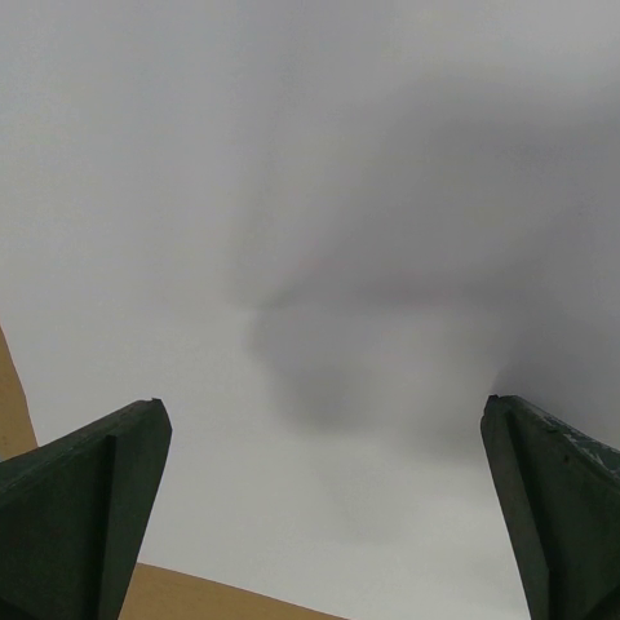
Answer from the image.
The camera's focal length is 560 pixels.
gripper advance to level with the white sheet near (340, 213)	4 centimeters
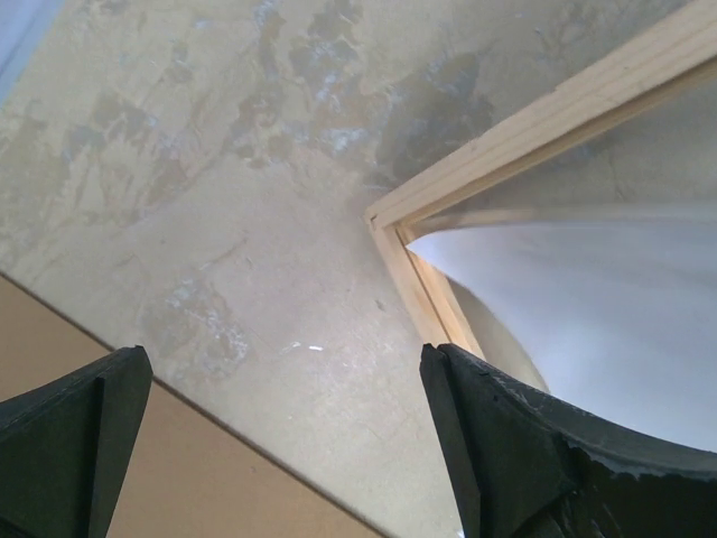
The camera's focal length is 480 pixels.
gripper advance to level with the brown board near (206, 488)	4 centimeters
